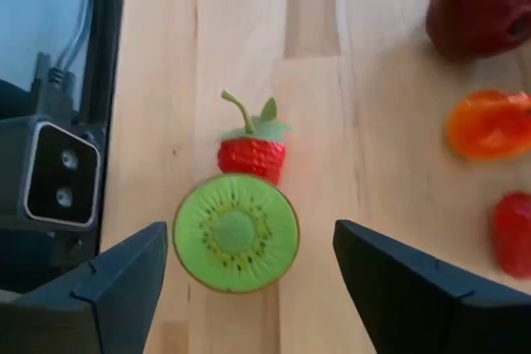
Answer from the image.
Q1. The orange fruit @ [493, 124] — how much sideways and how much up or down to line up?
1: right: 4 inches, up: 1 inch 2: left: 4 inches, down: 1 inch 3: right: 4 inches, down: 1 inch 4: left: 4 inches, up: 1 inch
A1. 1

Q2. What about the strawberry @ [252, 152], within 3 inches of the jaw tips?
1: Yes 2: No
A2. 1

